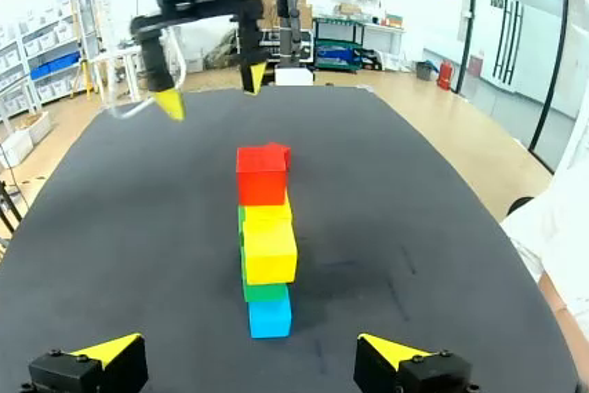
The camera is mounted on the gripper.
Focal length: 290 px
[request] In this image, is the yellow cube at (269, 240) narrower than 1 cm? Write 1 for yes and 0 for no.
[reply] 0
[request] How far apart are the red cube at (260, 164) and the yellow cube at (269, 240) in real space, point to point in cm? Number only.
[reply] 4.8
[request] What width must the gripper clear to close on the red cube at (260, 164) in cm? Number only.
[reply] 3.0
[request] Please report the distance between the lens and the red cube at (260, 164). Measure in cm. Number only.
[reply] 18.0
